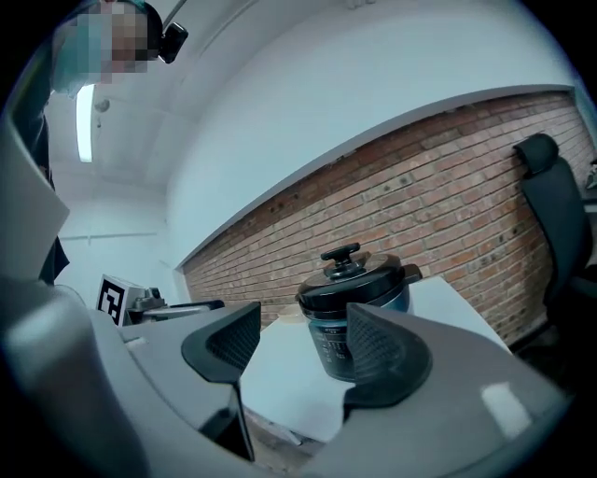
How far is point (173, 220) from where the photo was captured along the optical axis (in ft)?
5.687

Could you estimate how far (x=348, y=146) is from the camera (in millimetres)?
545

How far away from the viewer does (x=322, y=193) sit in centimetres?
72.1

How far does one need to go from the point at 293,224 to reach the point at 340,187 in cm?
33.3

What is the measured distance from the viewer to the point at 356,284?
0.215 meters

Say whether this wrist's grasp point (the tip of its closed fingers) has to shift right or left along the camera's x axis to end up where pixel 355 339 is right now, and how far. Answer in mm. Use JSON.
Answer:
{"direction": "right", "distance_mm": 43}

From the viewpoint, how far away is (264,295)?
97.7 cm

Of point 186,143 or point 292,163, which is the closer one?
point 292,163

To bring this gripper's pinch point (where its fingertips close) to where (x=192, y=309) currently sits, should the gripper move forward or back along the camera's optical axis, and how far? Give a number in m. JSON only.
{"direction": "forward", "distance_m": 0.033}

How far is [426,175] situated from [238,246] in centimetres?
128.5

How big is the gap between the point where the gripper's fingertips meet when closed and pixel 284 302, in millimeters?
884

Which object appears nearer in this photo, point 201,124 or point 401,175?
point 401,175

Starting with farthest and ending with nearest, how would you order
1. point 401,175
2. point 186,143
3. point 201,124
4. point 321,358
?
point 186,143
point 201,124
point 401,175
point 321,358

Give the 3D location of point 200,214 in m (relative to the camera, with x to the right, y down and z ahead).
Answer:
(-0.968, -0.203, 1.179)

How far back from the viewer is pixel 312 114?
0.569 m

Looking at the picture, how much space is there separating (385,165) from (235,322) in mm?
747

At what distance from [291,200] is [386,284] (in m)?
0.704

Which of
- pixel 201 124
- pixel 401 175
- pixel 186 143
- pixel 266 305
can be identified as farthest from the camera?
pixel 186 143

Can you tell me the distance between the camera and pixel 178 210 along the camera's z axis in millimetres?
1577

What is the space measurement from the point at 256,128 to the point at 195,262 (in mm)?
1799

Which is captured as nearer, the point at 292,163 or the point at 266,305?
the point at 292,163

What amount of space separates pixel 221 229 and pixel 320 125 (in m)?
0.996

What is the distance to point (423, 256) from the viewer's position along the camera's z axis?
498mm

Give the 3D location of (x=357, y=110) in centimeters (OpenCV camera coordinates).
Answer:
(24.5, -53.8, 46.5)

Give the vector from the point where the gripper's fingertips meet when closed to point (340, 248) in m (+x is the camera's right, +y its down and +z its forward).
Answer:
(0.095, -0.023, 0.201)

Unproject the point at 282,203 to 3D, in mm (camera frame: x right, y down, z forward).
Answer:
(-115, -194, 852)

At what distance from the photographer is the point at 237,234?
1.096 metres
